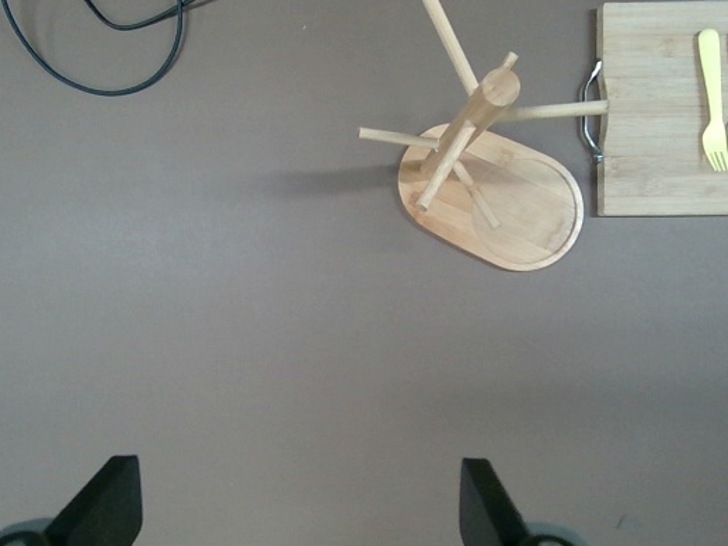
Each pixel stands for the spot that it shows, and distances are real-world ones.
Q: distance between pixel (178,183) and pixel (55,13)?
248 mm
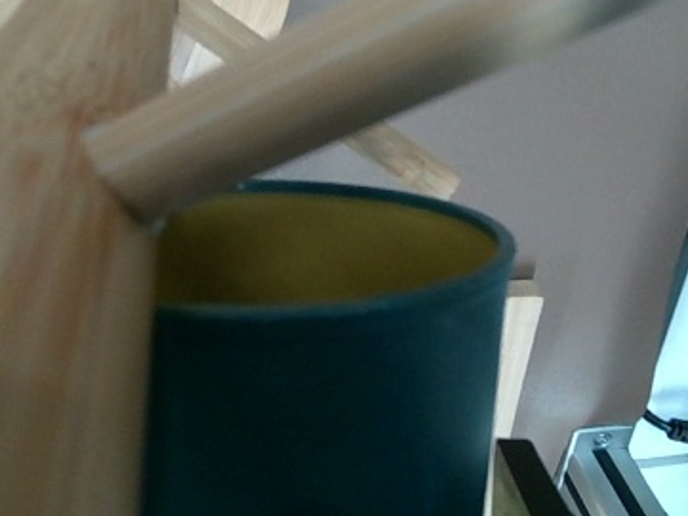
Q: distance between pixel (427,27) and pixel (385,242)?
89 mm
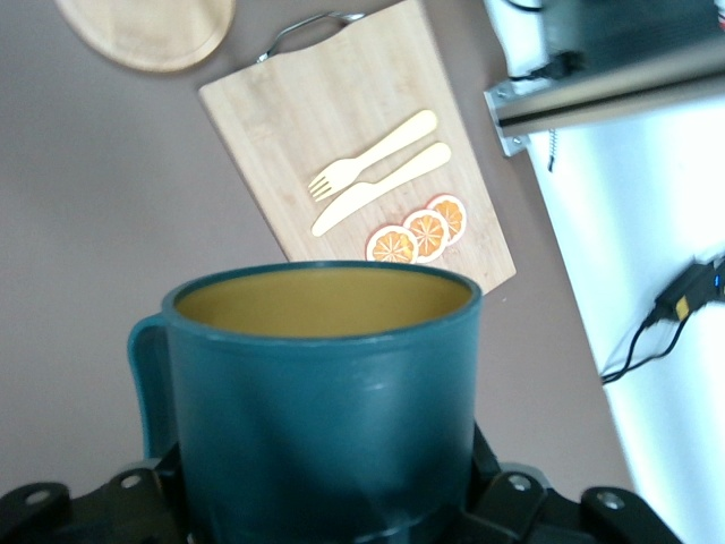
Q: distance between pixel (99,119) and pixel (337,92)?
209 mm
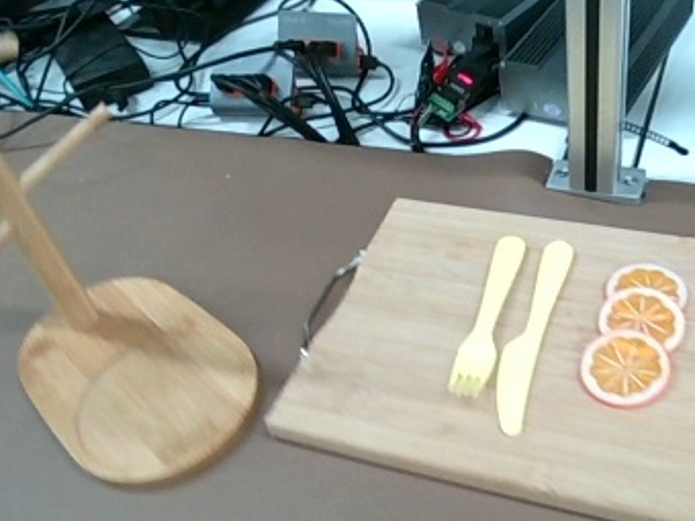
Q: distance between pixel (101,301) and pixel (227,264)?
102 mm
